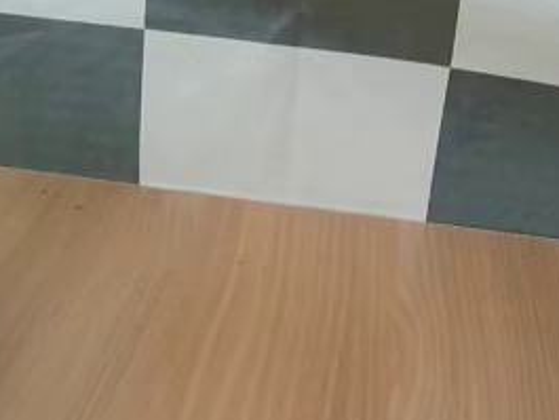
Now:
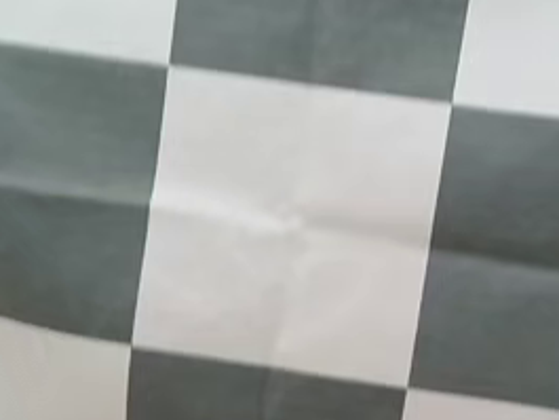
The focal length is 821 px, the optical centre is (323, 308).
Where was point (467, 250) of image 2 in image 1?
out of view
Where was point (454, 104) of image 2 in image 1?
out of view
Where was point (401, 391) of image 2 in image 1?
out of view
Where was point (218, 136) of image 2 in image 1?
out of view
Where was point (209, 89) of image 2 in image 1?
out of view
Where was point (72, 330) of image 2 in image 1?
out of view
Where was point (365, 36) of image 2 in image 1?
out of view
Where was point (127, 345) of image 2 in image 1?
out of view
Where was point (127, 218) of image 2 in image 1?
out of view
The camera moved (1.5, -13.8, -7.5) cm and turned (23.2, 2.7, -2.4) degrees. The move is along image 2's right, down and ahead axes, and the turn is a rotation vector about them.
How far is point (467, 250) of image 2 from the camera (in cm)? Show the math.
Match in image 1: out of view, so can't triangulate
Estimated depth ≈ 44.0 cm
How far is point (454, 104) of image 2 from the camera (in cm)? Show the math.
Match in image 1: out of view, so can't triangulate
Estimated depth ≈ 43.1 cm
